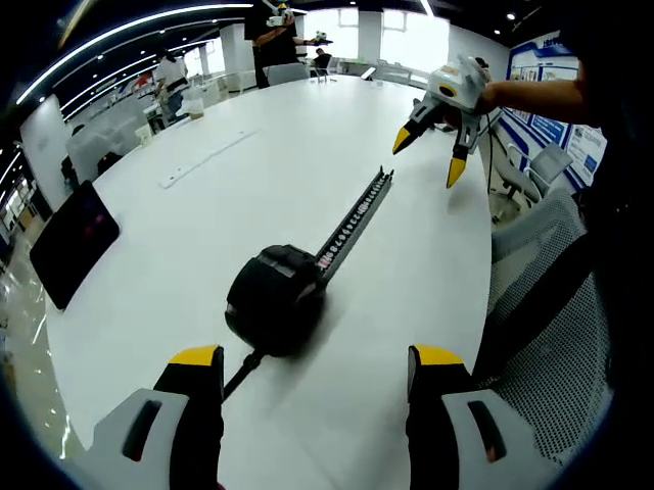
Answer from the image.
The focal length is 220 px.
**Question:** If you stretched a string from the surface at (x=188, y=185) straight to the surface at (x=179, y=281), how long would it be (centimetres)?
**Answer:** 23.2

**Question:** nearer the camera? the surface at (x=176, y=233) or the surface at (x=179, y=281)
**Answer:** surface at (x=179, y=281)

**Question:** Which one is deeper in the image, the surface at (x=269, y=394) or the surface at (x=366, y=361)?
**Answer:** surface at (x=366, y=361)

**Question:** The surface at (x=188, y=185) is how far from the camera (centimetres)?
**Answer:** 36.4

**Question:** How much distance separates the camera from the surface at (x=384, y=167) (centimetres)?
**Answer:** 38.3

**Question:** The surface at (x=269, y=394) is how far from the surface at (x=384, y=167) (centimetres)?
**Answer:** 40.3

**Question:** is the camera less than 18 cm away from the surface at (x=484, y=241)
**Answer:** No

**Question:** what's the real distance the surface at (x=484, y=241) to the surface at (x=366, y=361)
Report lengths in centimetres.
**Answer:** 26.3

